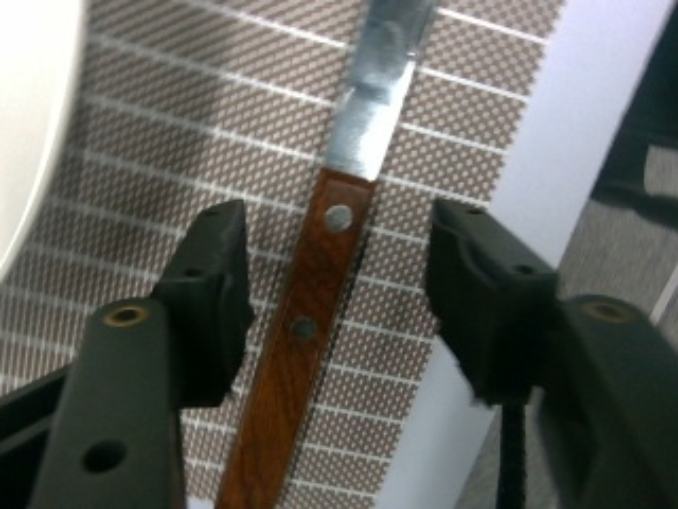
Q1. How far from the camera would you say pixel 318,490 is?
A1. Pixel 318,490 sits about 13.5cm away.

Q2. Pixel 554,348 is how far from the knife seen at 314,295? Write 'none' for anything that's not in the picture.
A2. ~5.6cm

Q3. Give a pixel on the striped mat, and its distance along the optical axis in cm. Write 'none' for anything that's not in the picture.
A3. 176,117, 10.1cm

